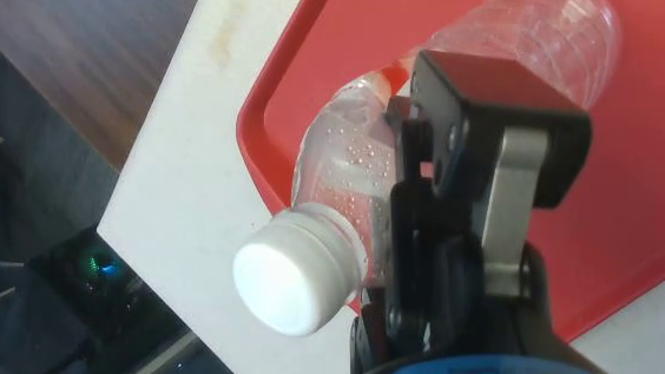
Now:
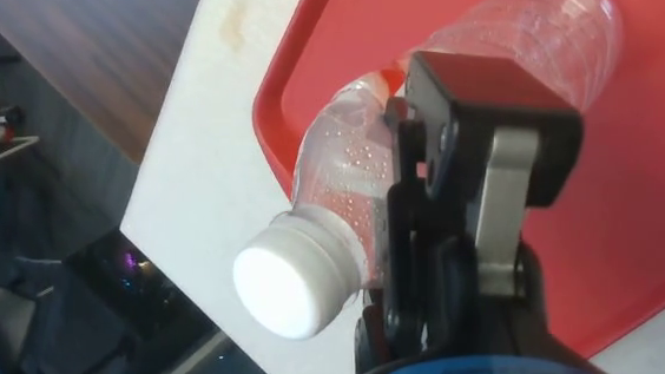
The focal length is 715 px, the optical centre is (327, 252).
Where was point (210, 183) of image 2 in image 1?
[190, 190]
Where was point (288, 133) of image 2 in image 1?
[269, 146]
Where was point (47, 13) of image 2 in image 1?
[37, 20]
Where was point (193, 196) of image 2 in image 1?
[173, 202]
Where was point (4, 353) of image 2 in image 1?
out of view
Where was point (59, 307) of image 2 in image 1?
[19, 309]
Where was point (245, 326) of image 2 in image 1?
[217, 328]
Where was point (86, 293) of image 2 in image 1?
[48, 295]
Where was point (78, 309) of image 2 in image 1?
[39, 312]
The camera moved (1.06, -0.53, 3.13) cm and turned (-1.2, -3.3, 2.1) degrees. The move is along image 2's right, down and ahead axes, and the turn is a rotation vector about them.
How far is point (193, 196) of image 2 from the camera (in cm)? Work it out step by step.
Same point in image 1: (173, 202)
Lens distortion: small
Without the rotation = (173, 202) rotated by (1.2, 3.3, -2.1) degrees = (213, 192)
Shift in x = 213 − 193 = 20 px
Pixels from centre = 213 − 327 = -114 px
Depth = (focal length × move right − pixels from centre × move ahead) ÷ shift = (715 × 1.06 − (-114) × 3.13) ÷ 20 = (757.9 − (-356.82)) ÷ 20 = 1114.72 ÷ 20 = 55.7 cm
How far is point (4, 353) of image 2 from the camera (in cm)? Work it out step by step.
Same point in image 1: out of view, so can't triangulate
Depth by eye ≈ 200.1 cm
